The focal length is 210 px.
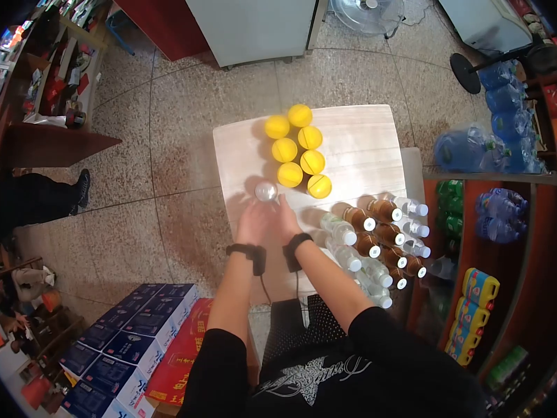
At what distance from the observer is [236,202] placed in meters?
0.663

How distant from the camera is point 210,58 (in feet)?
3.506

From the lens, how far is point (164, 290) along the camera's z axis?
1.139 m

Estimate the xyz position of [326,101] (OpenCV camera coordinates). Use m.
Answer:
(0.279, -0.631, 1.125)

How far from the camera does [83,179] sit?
1107 millimetres

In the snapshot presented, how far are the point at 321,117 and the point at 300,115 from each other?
0.505 ft

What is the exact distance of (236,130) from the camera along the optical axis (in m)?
0.639

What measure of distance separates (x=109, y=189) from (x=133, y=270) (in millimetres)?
605

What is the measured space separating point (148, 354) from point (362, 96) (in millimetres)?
1721

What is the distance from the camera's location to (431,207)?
3.303 feet

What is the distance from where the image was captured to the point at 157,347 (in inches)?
26.60

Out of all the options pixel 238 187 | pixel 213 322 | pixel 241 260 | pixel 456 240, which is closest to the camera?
pixel 213 322

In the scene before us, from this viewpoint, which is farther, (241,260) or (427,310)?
(427,310)

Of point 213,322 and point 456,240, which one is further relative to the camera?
point 456,240

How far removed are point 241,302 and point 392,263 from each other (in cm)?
48.7

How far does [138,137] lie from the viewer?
1150 mm

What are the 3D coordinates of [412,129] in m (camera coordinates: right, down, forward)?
(0.862, -0.517, 1.114)

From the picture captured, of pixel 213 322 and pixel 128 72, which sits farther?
pixel 128 72

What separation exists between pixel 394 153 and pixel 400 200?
0.535ft

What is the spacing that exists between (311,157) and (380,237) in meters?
0.324

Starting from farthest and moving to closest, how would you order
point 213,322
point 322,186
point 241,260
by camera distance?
point 322,186 → point 241,260 → point 213,322

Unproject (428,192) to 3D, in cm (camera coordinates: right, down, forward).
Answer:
(86.2, -9.3, 100.7)

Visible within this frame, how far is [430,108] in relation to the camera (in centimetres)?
108.4
